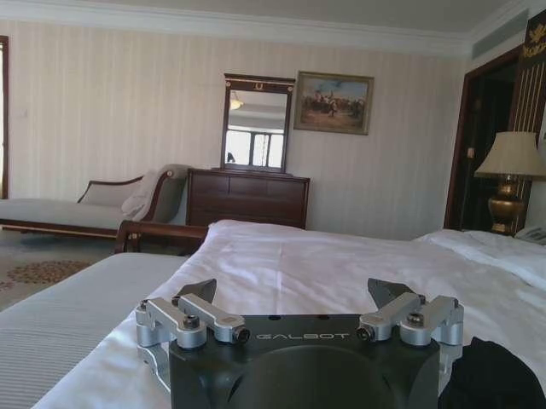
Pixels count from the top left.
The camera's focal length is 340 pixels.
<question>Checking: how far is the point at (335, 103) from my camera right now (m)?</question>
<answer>roughly 3.557 m</answer>
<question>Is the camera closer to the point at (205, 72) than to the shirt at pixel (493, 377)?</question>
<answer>no</answer>
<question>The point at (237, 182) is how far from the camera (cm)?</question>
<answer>roughly 317.4 cm</answer>
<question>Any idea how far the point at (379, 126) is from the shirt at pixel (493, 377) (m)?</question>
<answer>roughly 3.472 m</answer>
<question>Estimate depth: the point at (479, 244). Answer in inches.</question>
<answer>roughly 59.2 in</answer>
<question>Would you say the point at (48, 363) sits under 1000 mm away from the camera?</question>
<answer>yes</answer>
